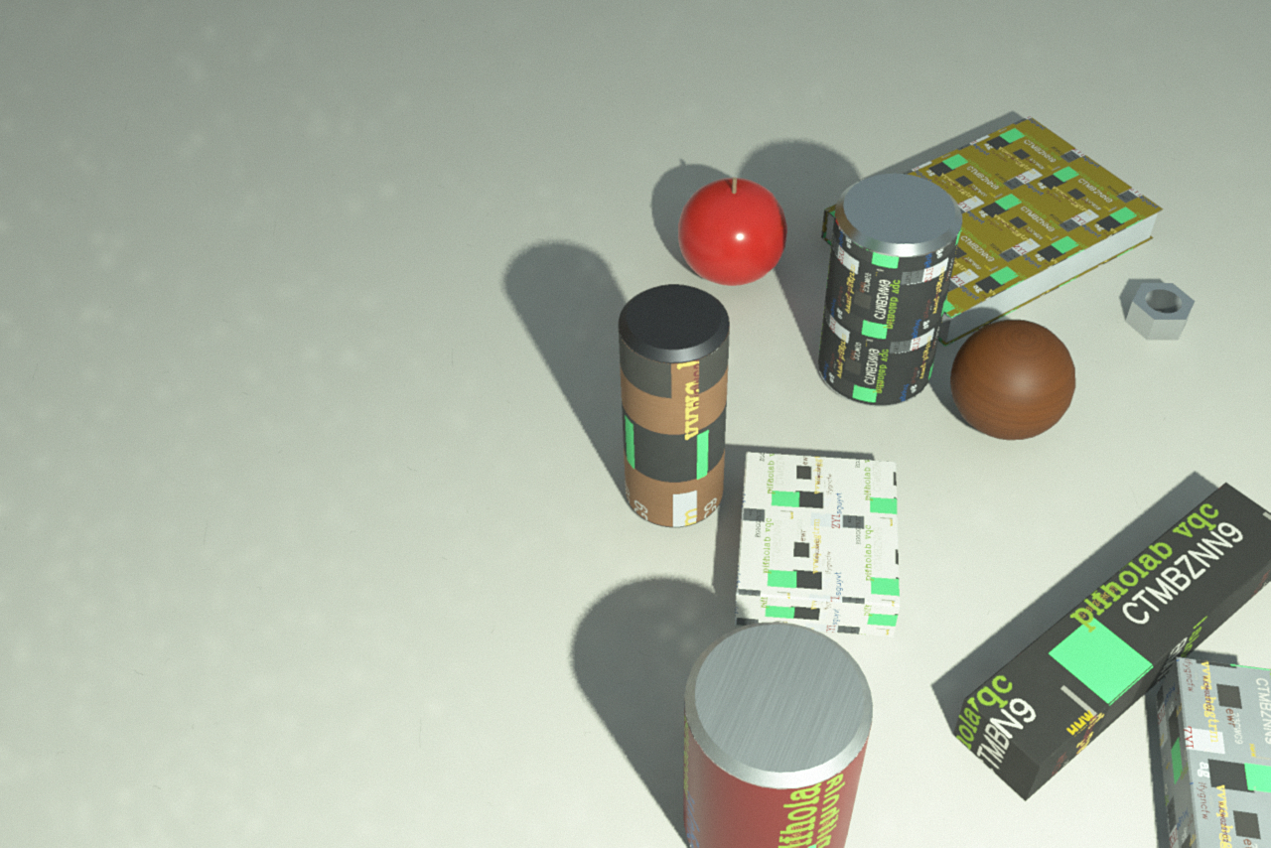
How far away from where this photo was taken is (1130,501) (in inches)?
28.64

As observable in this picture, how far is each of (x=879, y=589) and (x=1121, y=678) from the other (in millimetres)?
117

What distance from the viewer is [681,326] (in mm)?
634

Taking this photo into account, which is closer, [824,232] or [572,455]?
[572,455]

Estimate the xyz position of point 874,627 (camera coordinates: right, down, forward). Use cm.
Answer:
(11.8, 10.1, 66.9)

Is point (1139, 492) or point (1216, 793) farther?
point (1139, 492)

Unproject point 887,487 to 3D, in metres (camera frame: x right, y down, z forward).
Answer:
(0.131, 0.033, 0.702)

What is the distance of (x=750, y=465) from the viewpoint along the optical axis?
714mm

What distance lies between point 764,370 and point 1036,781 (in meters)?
0.292

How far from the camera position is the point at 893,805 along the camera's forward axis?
0.615 meters

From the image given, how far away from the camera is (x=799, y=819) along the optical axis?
0.530m

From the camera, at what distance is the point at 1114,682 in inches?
24.21

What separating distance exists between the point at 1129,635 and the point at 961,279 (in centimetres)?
26.1

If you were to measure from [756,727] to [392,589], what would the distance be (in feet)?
0.825

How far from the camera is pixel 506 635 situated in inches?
26.78

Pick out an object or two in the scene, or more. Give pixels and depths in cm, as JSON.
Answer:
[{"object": "book", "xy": [1027, 220], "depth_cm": 84.5}]

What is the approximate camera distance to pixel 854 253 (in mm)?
700

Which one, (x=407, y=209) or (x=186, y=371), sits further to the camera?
(x=407, y=209)
